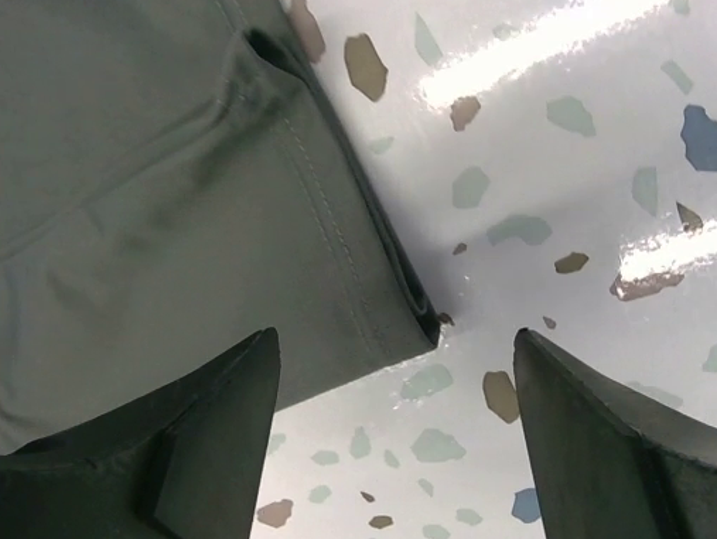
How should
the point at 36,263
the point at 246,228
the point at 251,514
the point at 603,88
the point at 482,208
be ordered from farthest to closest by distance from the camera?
the point at 36,263, the point at 246,228, the point at 482,208, the point at 603,88, the point at 251,514

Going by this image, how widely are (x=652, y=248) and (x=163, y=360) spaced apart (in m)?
0.19

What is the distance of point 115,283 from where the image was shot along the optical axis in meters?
0.23

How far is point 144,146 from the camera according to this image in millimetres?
209

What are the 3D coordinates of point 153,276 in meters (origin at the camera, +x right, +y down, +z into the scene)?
(-0.080, 0.003, 0.224)

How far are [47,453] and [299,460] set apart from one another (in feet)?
0.56

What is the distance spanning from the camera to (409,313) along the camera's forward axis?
0.19 meters

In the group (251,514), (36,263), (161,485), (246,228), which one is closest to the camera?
(161,485)

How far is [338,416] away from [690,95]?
160 mm

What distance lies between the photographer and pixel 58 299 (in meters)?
0.24

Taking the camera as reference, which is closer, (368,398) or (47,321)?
(368,398)

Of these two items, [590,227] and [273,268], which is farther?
[273,268]

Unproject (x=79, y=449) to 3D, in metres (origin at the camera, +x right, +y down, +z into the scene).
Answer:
(-0.035, 0.023, 0.072)

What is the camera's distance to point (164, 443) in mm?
79

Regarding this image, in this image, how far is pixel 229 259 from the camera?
0.21 meters

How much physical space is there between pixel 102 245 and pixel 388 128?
0.415 feet

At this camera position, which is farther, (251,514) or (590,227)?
(590,227)

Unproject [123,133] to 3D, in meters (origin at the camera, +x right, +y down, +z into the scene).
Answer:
(-0.086, -0.050, 0.210)

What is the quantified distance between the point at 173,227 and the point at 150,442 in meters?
0.15

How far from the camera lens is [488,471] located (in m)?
0.20

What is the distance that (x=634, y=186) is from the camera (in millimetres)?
159

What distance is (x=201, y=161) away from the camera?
203 millimetres

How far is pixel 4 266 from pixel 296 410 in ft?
0.46
